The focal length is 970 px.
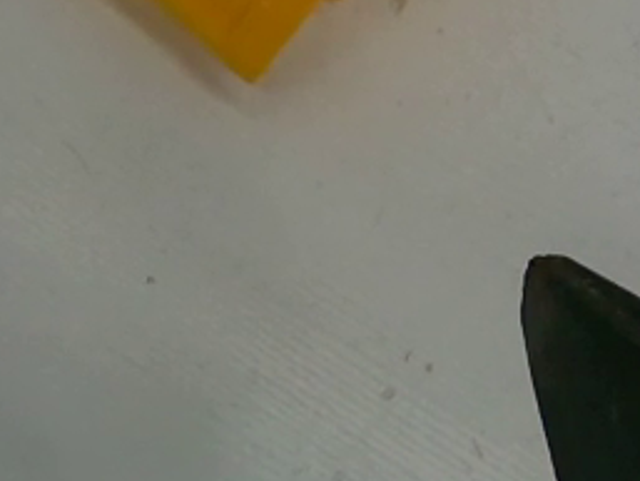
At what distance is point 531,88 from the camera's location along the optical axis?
13.84 inches

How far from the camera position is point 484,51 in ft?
1.150

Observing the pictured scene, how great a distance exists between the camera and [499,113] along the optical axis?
34.7 cm

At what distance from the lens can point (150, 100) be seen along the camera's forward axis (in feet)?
1.056

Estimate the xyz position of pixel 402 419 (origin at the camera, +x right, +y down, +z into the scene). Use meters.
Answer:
(0.026, 0.057, 0.321)

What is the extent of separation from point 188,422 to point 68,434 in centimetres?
3.7

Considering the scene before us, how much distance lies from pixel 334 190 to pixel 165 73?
7.0 centimetres

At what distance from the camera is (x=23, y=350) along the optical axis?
11.81 inches

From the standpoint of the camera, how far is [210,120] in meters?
0.325

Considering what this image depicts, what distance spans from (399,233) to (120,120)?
101 millimetres

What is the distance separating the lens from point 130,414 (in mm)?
303

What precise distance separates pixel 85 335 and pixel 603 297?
0.701ft

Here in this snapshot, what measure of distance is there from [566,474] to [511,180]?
0.714 feet

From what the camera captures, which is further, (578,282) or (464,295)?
(464,295)

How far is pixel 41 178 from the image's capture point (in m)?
0.310

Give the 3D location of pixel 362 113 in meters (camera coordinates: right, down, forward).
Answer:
(0.014, -0.044, 0.337)

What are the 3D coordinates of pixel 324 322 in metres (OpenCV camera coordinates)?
(0.001, 0.026, 0.321)

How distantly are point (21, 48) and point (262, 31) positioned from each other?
0.277ft

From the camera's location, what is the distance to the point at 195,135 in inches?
12.71
